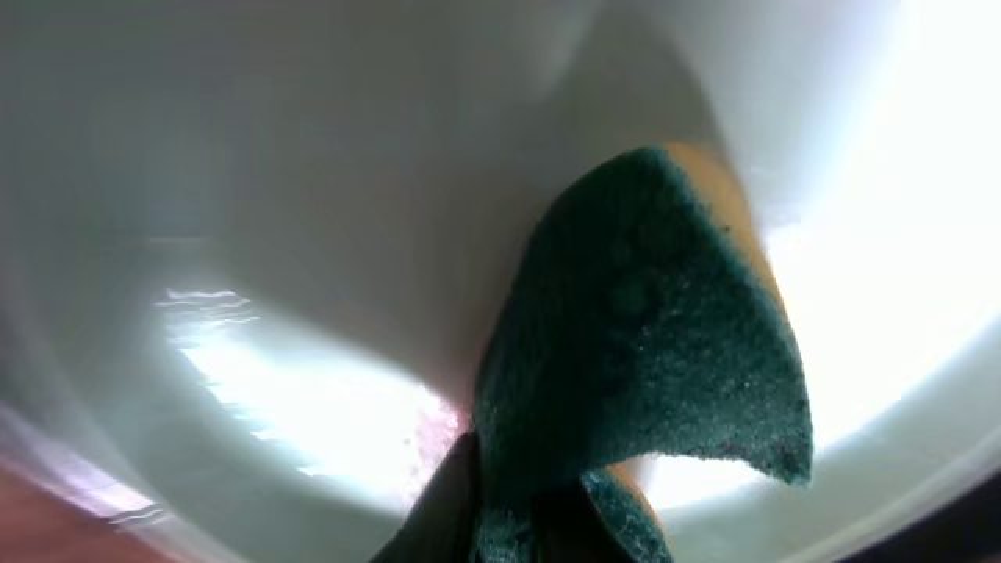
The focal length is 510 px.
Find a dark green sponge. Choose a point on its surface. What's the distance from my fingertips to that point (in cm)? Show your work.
Where the fingertips would meet: at (500, 462), depth: about 9.5 cm
Dark green sponge: at (642, 360), depth: about 7.9 cm
Ahead = object depth - fingertip depth = 7.9 - 9.5 = -1.6 cm
Right of the fingertips: about 2.2 cm
Down from the fingertips: about -2.2 cm
Distance = sqrt(ahead^2 + right^2 + down^2) = sqrt((-1.6)^2 + 2.2^2 + (-2.2)^2) = 3.5 cm
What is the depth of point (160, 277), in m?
0.074
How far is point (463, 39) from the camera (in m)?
0.064
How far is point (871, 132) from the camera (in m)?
0.082
